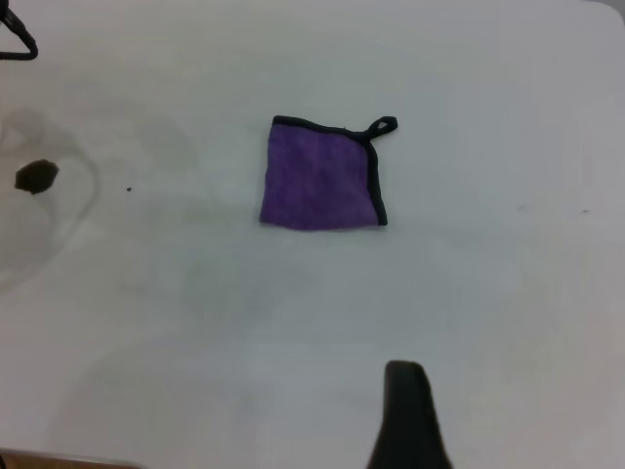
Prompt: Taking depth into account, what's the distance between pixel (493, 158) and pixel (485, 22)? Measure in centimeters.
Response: 19.6

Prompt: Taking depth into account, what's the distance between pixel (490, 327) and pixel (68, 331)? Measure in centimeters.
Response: 35.0

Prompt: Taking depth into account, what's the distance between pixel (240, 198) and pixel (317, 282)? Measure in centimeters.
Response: 11.4

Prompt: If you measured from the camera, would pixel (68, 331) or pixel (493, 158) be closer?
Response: pixel (68, 331)

